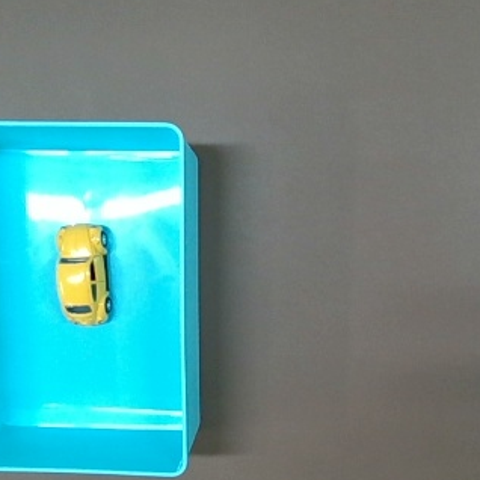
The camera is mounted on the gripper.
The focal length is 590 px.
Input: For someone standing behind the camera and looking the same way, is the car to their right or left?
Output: Left.
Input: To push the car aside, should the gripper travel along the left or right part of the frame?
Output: Left.
